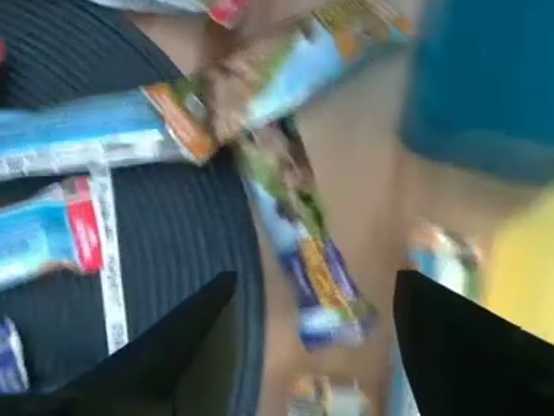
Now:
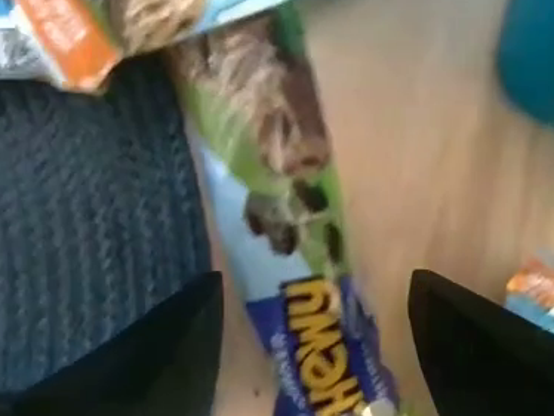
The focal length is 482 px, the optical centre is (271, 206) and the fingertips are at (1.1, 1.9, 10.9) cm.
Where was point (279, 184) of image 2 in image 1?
[290, 193]
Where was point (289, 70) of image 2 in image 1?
[290, 141]
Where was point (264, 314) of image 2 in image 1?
[288, 261]
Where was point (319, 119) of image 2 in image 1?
[307, 164]
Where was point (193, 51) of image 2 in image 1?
[247, 144]
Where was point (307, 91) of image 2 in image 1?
[300, 150]
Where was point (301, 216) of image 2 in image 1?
[301, 208]
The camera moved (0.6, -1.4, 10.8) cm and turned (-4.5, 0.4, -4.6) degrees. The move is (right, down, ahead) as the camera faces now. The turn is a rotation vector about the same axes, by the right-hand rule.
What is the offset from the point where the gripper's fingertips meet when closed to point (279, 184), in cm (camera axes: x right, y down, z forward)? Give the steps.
Match in image 1: (290, 193)
Lens distortion: small, but the parallax is too slight for a reliable depth
Estimated depth ≈ 9.9 cm
Right of the camera = (x − centre x) × depth ÷ focal length = (279 − 271) × 9.9 ÷ 482 = 0.2 cm
Down from the camera = (y − centre y) × depth ÷ focal length = (184 − 206) × 9.9 ÷ 482 = -0.5 cm
Offset = (right, down, depth) − fingertips = (0.2, -0.5, 9.9) − (1.1, 1.9, 10.9) = (-0.9, -2.4, -1.0) cm
Would closing now pinch that exact spot? no
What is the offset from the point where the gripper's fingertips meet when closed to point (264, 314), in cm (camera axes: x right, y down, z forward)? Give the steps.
Match in image 1: (288, 261)
Lens distortion: small
Without the rotation = (288, 261) rotated by (4.5, -0.4, 4.6) degrees = (282, 224)
Parallax in y = 224 − 314 = -90 px
Pixels from centre = 224 − 206 = 18 px
Depth = (focal length × move down − pixels from centre × move ahead) ÷ parallax = (482 × (-1.4) − 18 × 10.8) ÷ (-90) = (-674.8 − 194.4) ÷ (-90) = -869.2 ÷ (-90) = 9.7 cm
Right of the camera = (x − centre x) × depth ÷ focal length = (264 − 271) × 9.7 ÷ 482 = -0.1 cm
Down from the camera = (y − centre y) × depth ÷ focal length = (314 − 206) × 9.7 ÷ 482 = 2.2 cm
Offset = (right, down, depth) − fingertips = (-0.1, 2.2, 9.7) − (1.1, 1.9, 10.9) = (-1.2, 0.3, -1.2) cm
Would closing now pinch that exact spot? yes
